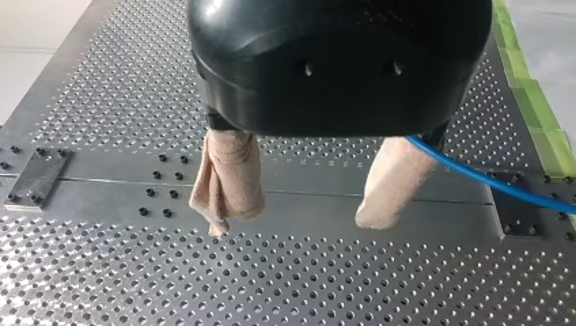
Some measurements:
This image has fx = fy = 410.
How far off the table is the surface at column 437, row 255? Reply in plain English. Its height is 0.0 centimeters.
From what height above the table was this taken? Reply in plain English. The camera is at 44.0 centimeters.
